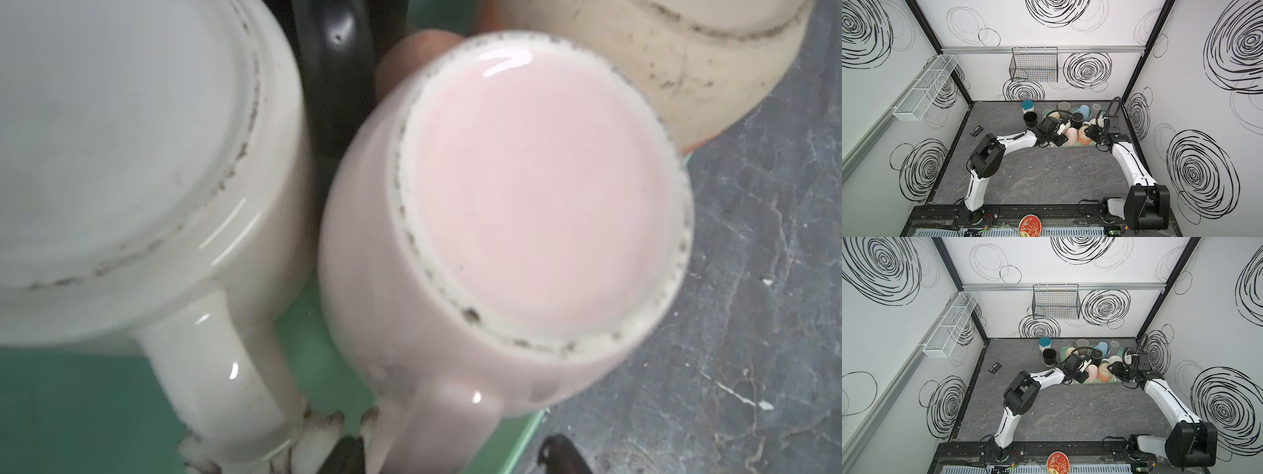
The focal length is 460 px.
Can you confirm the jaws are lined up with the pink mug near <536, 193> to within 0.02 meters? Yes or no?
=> No.
